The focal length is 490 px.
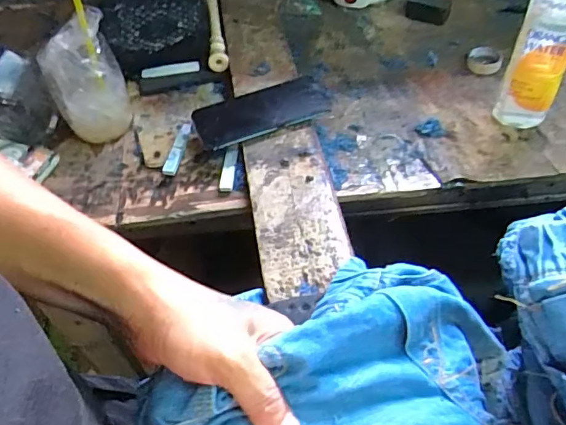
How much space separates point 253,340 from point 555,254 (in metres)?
0.22

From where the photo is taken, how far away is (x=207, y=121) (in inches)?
24.06

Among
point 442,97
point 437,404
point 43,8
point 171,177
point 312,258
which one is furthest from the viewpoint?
point 43,8

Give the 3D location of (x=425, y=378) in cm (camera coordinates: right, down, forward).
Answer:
(10.3, 12.0, 35.6)

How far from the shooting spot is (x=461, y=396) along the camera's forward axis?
0.36 m

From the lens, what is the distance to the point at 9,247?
308 mm

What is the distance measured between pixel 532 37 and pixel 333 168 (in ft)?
0.85

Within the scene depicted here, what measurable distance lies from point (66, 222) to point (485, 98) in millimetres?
574

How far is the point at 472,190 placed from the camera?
616 millimetres

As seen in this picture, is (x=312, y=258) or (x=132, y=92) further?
(x=132, y=92)

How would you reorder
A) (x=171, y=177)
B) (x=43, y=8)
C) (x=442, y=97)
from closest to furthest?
(x=171, y=177) < (x=442, y=97) < (x=43, y=8)

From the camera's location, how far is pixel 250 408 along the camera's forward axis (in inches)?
11.24

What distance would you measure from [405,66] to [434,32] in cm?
9.7

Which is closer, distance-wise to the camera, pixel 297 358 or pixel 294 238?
pixel 297 358

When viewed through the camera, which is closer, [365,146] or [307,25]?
[365,146]

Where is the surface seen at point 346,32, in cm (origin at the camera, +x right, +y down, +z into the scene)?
(10.2, -29.1, 79.2)

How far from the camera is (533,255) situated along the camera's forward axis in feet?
1.17

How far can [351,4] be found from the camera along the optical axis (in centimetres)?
83.2

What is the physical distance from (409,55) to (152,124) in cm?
39.7

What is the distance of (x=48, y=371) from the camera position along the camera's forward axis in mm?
233

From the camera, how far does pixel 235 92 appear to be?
0.66 meters

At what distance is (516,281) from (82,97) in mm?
529

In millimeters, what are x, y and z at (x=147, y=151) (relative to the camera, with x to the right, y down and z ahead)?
(-176, -79, 636)
